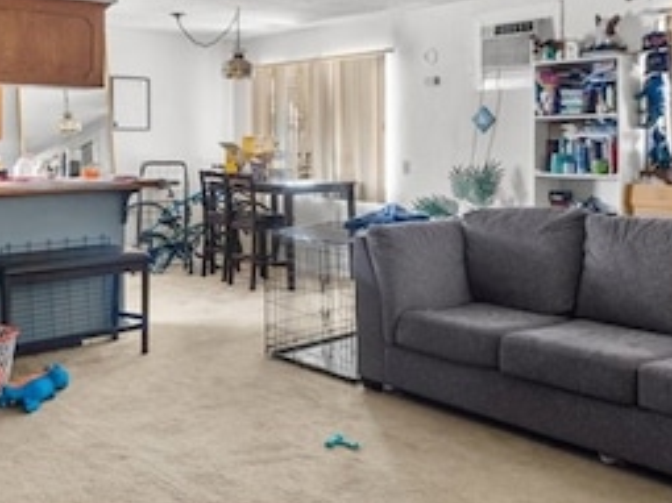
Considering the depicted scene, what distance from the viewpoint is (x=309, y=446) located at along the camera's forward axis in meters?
3.44

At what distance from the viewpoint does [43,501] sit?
286 centimetres

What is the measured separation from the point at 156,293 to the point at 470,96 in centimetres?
298

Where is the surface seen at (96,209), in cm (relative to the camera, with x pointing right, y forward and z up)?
(-152, 513, 27)

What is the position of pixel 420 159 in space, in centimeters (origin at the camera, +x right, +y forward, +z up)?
(69, 707, 79)

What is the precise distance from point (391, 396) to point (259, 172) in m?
3.66

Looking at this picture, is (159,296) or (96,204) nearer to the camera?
(96,204)

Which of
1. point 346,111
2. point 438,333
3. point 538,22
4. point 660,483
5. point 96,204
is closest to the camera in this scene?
point 660,483

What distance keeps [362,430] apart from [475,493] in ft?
2.34

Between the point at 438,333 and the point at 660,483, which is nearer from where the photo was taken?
the point at 660,483

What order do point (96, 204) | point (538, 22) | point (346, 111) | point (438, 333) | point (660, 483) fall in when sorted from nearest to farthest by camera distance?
point (660, 483) → point (438, 333) → point (96, 204) → point (538, 22) → point (346, 111)

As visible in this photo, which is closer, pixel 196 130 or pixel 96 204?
pixel 96 204

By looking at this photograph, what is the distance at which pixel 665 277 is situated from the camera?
361 cm

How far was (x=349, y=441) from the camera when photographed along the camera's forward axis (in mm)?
3475

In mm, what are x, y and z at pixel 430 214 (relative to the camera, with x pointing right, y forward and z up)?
(677, 6177, 282)

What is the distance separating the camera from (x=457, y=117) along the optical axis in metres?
6.74

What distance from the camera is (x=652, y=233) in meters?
3.71

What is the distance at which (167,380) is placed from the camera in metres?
4.33

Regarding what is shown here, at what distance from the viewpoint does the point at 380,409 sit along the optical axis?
12.9 ft

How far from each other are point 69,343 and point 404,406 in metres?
2.14

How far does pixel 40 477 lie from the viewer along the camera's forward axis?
307 cm

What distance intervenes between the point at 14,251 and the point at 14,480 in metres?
2.04

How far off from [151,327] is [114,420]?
182 centimetres
